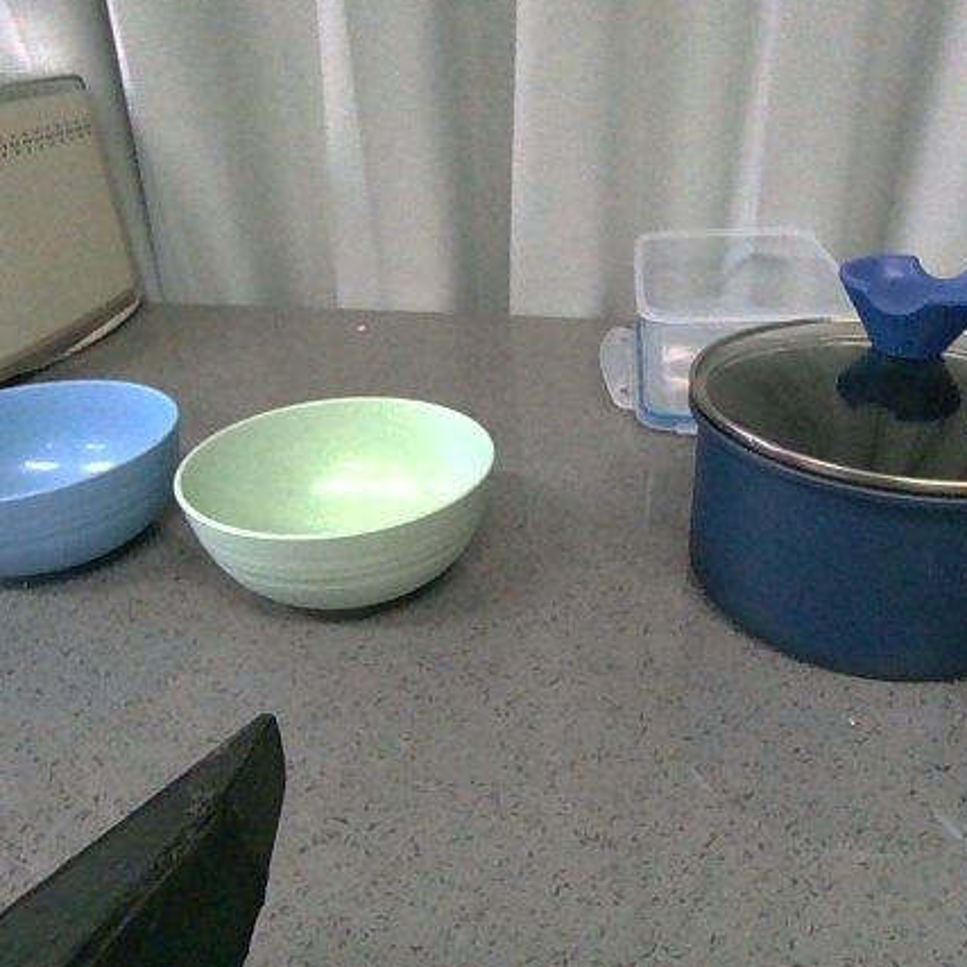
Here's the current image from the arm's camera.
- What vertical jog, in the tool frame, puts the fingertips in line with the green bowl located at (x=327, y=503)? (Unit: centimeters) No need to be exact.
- Down: 14 centimeters
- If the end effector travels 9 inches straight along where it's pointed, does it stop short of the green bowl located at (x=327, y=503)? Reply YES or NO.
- YES
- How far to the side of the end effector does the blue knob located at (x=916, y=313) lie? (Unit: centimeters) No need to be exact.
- Right: 12 centimeters
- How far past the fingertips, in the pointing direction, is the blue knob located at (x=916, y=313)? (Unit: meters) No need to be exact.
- 0.25 meters
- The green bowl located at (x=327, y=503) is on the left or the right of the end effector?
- Left
